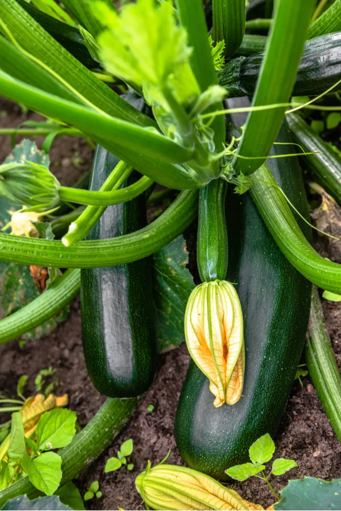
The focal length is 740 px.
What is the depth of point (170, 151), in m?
0.449
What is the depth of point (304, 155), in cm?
64.2
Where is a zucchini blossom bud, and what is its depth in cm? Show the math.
Location: (216, 338)
Edge pixels: (208, 282), (228, 403)
Span in pixels = √((228 - 208)² + (403 - 282)²) = 123 px
Real span ≈ 8.6 cm
Depth = focal length × real span / span in pixels = 740 × 8.6 / 123 = 51.7 cm
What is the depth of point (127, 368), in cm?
60.1
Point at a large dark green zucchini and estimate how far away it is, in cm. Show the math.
Location: (263, 338)
Edge pixels: (217, 477), (286, 125)
Span in pixels = √((286 - 217)² + (477 - 125)²) = 359 px
Real span ≈ 27.4 cm
Depth = focal length × real span / span in pixels = 740 × 27.4 / 359 = 56.5 cm
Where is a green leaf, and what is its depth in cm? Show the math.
Location: (171, 293)
Edge pixels: (167, 350), (178, 236)
Span in pixels = √((178 - 167)² + (350 - 236)²) = 115 px
Real span ≈ 9.9 cm
Depth = focal length × real span / span in pixels = 740 × 9.9 / 115 = 63.7 cm
